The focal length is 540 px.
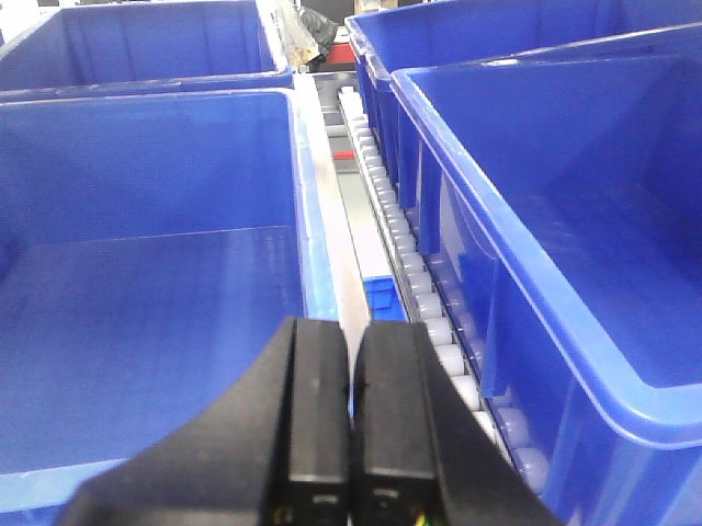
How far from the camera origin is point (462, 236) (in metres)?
0.435

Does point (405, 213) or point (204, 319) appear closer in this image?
point (204, 319)

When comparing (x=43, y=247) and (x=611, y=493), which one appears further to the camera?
(x=43, y=247)

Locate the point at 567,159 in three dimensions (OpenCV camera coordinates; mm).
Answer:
(279, -98, 664)

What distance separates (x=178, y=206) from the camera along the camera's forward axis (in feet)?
1.940

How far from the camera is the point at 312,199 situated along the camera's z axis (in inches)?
14.35

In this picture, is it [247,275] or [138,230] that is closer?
[247,275]

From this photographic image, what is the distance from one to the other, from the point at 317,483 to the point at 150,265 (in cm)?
52.5

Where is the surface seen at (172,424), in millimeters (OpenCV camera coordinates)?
(-124, 138, 404)

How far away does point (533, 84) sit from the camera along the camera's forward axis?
61.6cm

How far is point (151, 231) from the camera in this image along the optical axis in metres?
0.604

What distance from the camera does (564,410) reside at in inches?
11.24

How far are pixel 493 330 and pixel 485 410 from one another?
0.269ft

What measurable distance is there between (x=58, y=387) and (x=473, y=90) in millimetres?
507

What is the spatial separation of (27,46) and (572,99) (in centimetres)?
73.2

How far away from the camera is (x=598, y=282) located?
540 millimetres

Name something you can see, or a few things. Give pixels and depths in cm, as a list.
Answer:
- white roller track (422,285): 55.8 cm

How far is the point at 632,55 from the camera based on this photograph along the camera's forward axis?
2.051ft
